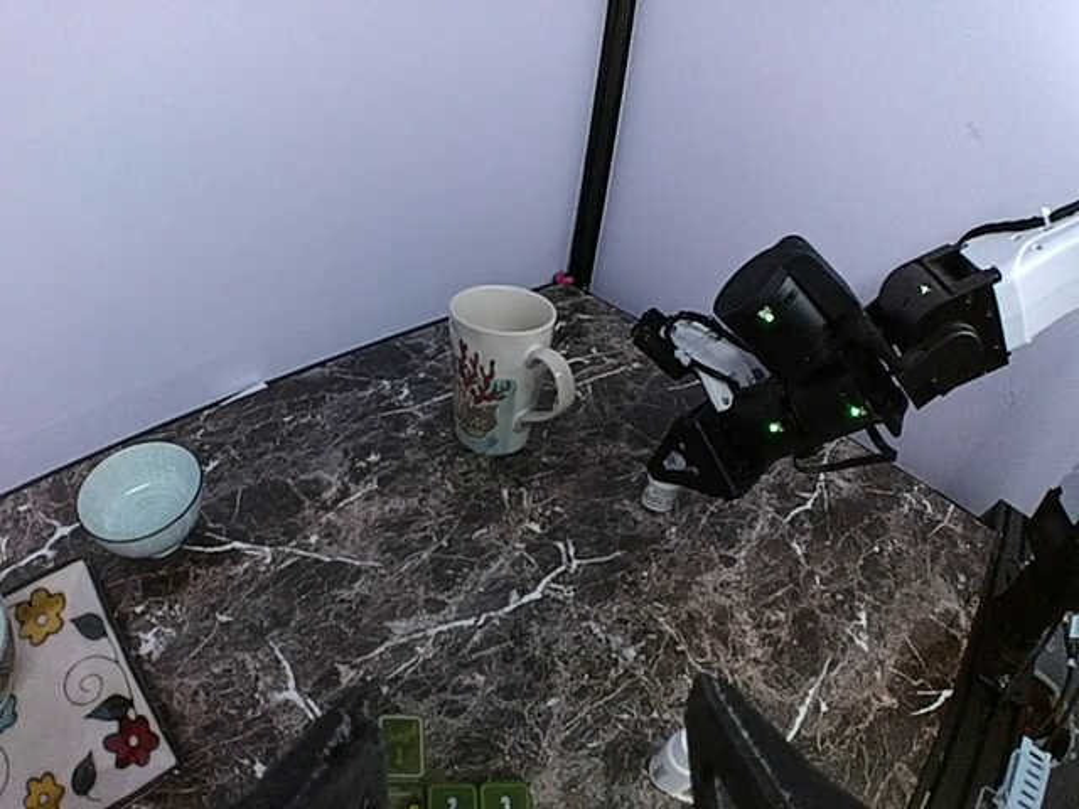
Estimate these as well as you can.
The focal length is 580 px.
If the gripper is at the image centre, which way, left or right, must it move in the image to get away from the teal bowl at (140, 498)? right
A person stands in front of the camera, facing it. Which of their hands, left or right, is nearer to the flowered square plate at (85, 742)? right
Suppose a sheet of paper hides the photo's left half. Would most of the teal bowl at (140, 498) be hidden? yes
